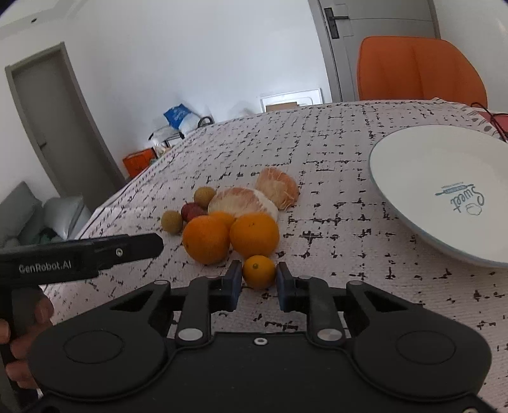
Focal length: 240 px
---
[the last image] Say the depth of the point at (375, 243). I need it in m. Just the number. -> 0.169
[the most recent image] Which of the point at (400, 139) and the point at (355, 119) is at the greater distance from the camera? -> point at (355, 119)
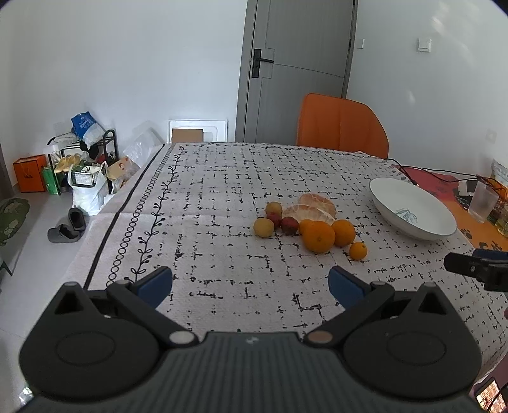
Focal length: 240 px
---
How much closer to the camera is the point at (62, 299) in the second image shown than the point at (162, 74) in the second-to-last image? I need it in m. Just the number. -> 1.674
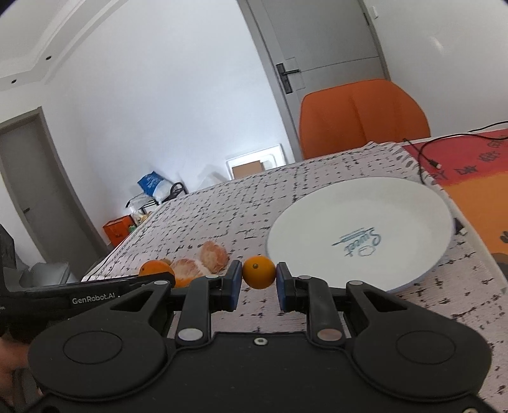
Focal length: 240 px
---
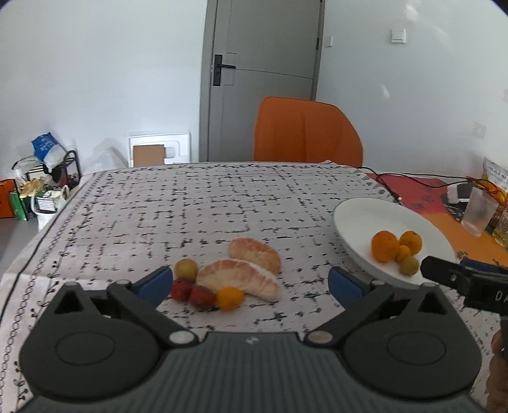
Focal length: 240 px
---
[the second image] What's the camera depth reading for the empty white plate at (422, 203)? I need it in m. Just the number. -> 0.426
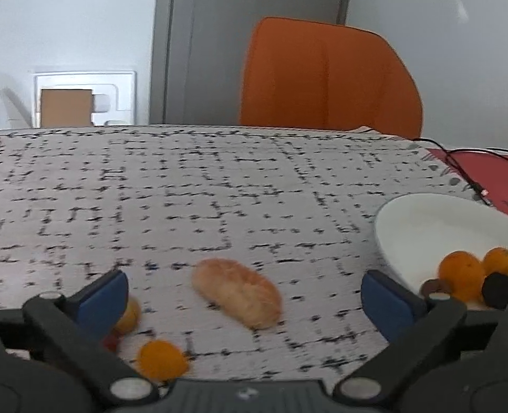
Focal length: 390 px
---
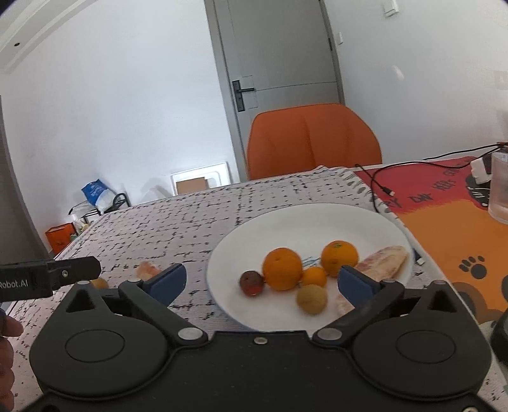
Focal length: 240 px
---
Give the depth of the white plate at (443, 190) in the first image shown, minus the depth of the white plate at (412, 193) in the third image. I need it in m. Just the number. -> -0.069
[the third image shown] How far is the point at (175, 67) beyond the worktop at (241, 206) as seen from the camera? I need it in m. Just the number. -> 1.117
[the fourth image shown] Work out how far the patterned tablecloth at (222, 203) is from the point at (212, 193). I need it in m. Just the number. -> 0.041
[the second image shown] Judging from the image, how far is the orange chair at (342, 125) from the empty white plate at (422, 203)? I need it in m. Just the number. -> 0.623
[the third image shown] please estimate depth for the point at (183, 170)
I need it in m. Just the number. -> 2.017
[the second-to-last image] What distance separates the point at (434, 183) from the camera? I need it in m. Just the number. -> 0.485
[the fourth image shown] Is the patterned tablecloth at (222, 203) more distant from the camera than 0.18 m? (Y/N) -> Y
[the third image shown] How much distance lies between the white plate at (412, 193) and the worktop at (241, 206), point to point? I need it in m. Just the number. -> 0.304
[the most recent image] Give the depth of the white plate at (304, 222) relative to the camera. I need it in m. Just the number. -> 0.305
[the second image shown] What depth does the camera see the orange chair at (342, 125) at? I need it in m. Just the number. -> 0.936
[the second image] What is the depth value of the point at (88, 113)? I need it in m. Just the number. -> 1.464
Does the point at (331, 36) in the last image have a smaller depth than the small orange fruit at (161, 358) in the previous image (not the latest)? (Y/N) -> N
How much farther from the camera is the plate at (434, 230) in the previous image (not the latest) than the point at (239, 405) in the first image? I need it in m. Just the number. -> 0.319
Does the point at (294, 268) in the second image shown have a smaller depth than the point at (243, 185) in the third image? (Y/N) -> Y
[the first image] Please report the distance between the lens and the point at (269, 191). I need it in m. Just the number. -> 0.246
